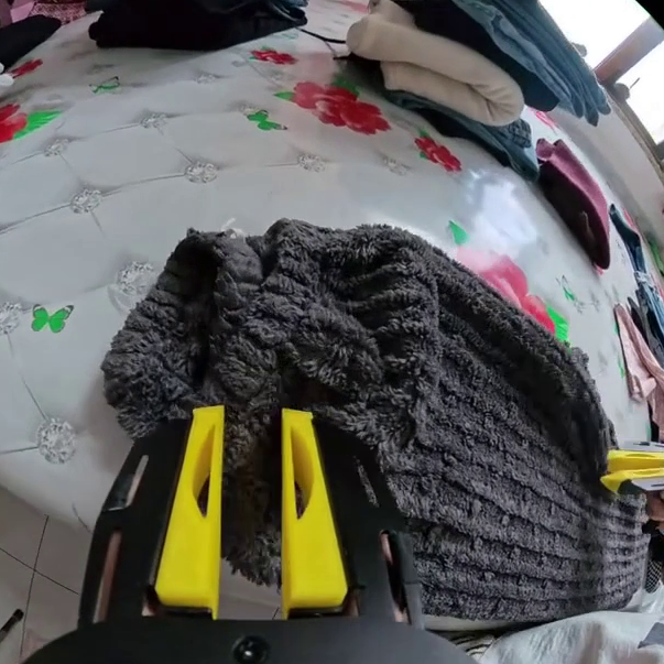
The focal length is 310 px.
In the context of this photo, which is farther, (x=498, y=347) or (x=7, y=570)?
(x=7, y=570)

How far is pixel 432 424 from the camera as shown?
0.229 meters

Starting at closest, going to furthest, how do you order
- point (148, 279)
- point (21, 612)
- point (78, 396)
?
point (78, 396) < point (148, 279) < point (21, 612)

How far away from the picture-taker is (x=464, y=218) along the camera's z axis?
0.431 meters

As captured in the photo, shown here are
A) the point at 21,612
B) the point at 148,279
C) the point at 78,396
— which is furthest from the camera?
the point at 21,612

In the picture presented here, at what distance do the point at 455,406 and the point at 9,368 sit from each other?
37.7cm

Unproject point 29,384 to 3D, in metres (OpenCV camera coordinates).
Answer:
(-0.235, 0.027, 0.163)

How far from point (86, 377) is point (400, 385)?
227 millimetres

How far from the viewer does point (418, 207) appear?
0.397m

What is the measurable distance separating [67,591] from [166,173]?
135.2 cm

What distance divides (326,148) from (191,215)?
211 millimetres

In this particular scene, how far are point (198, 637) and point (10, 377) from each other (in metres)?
0.267

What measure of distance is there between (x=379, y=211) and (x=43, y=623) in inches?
64.01

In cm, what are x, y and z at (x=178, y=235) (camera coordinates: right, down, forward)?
(-13.6, -9.7, 26.5)

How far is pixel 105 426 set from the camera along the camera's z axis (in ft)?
0.581

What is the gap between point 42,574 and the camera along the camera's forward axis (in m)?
0.533

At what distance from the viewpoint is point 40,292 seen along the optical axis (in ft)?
0.643

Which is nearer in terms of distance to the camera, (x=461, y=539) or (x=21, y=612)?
(x=461, y=539)

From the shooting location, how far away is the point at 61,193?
239mm

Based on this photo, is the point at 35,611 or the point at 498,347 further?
the point at 35,611

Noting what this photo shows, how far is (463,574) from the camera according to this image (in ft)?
0.647

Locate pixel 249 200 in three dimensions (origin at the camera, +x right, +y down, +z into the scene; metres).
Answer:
(-0.078, -0.138, 0.306)

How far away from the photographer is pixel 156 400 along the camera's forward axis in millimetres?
158
